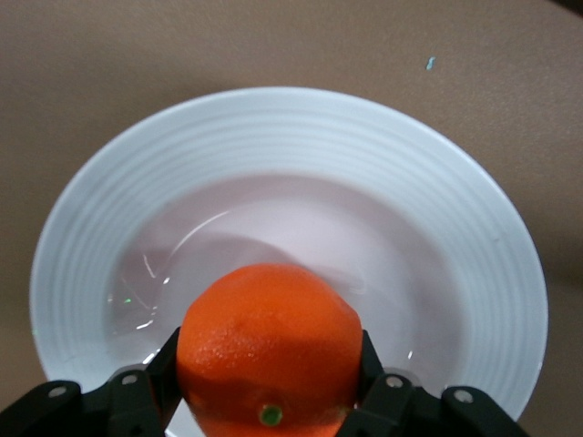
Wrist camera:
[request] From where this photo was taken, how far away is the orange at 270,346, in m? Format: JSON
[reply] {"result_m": 0.111}
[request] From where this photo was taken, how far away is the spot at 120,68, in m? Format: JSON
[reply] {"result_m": 0.148}
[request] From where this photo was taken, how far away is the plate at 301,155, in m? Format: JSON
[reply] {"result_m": 0.144}
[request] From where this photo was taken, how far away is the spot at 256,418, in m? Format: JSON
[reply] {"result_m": 0.109}
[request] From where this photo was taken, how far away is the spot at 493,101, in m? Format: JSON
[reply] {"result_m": 0.144}
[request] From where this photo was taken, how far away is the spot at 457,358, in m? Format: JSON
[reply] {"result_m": 0.162}
